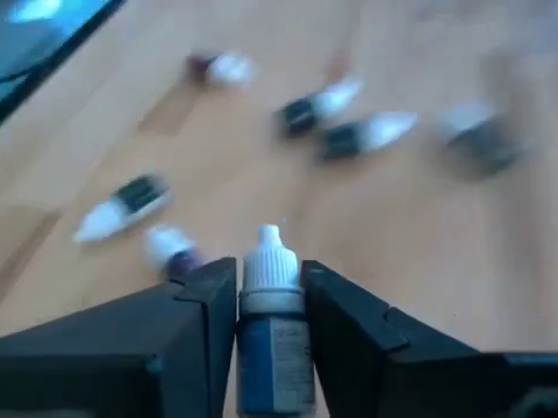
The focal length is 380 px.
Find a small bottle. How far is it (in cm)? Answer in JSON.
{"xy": [274, 364], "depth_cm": 8.3}
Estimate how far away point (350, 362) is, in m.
0.07
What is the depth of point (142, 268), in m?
0.19
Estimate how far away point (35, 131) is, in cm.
26.4
